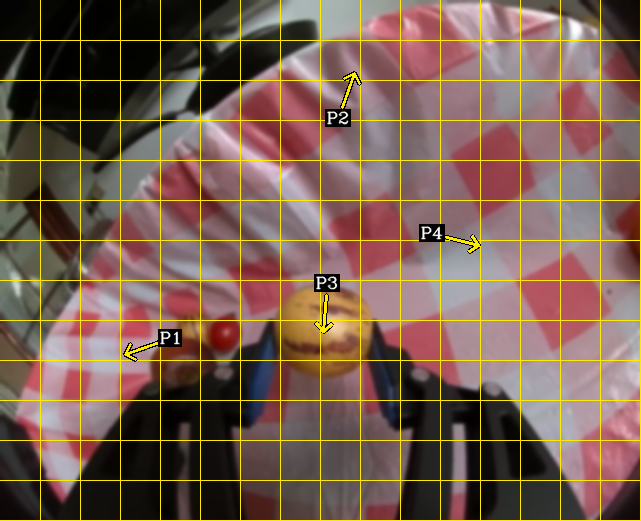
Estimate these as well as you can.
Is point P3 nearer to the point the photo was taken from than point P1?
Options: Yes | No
Yes
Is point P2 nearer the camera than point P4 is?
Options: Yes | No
Yes
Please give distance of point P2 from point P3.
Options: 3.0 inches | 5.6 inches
5.6 inches
